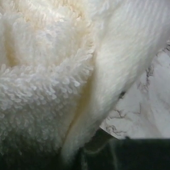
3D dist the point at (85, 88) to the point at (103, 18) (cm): 2
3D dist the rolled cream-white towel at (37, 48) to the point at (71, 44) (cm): 1
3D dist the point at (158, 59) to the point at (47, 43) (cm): 34
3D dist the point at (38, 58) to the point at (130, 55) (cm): 3
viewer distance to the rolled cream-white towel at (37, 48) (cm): 7
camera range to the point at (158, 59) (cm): 38
